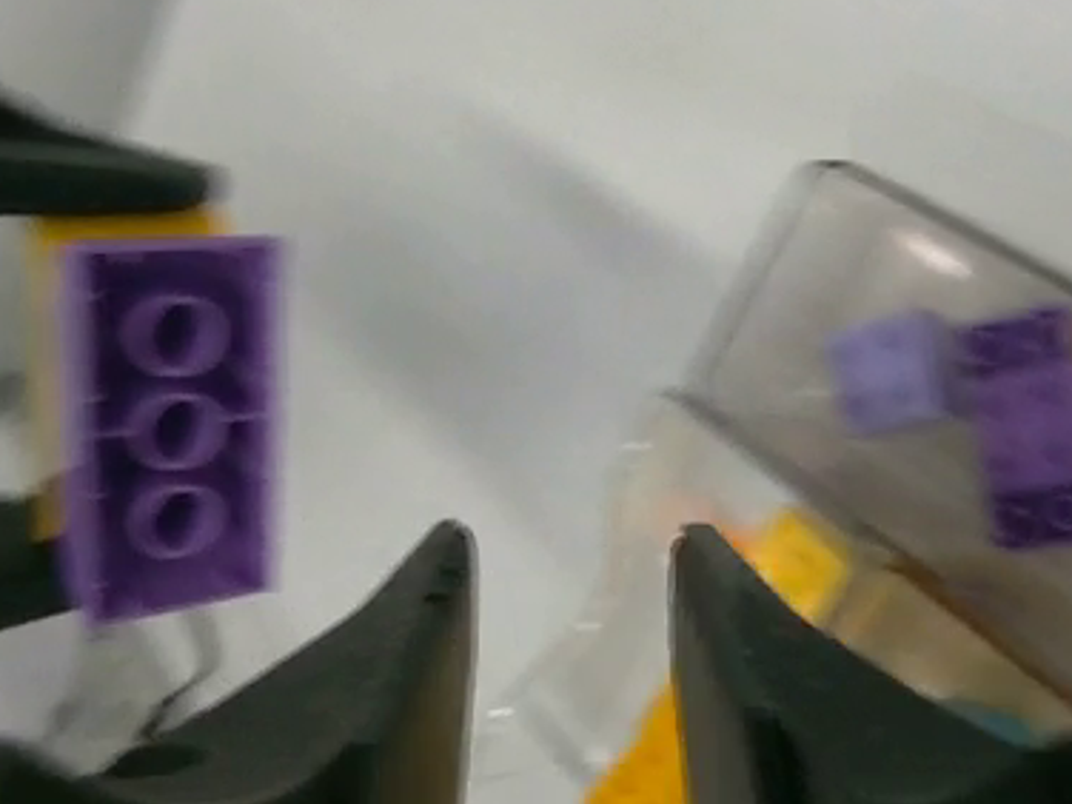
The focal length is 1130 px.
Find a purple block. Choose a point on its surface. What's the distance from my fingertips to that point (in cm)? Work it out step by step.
Where the fingertips would meet: at (572, 549), depth ~ 14.9 cm
Purple block: at (163, 320), depth ~ 17.8 cm
Ahead = object depth - fingertip depth = 17.8 - 14.9 = 2.9 cm
Right of the fingertips ~ -6.5 cm
Down from the fingertips ~ -3.2 cm
Distance = sqrt(ahead**2 + right**2 + down**2) = sqrt(2.9**2 + (-6.5)**2 + (-3.2)**2) = 7.8 cm
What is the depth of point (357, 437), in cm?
50.7
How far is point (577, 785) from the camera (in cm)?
40.9
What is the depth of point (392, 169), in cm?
50.5
